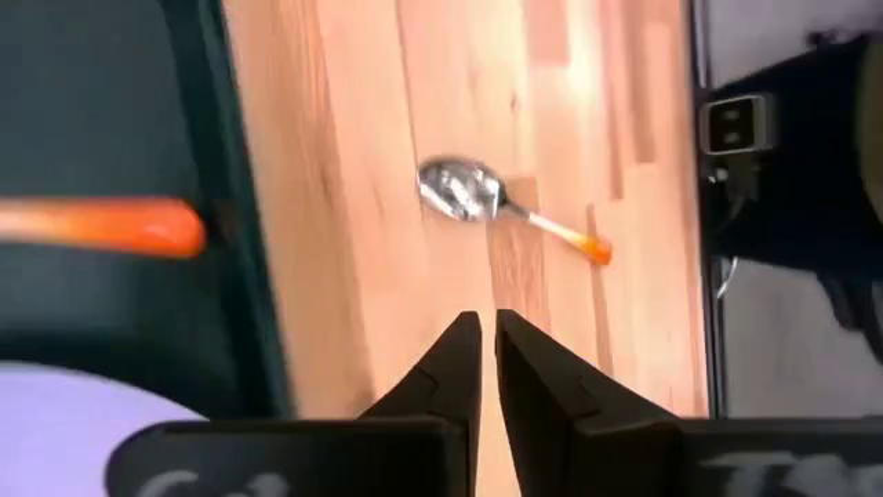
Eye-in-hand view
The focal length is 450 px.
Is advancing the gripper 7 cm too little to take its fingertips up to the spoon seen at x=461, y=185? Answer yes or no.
Yes.
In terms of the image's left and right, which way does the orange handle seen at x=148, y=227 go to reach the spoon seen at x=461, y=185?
Right.
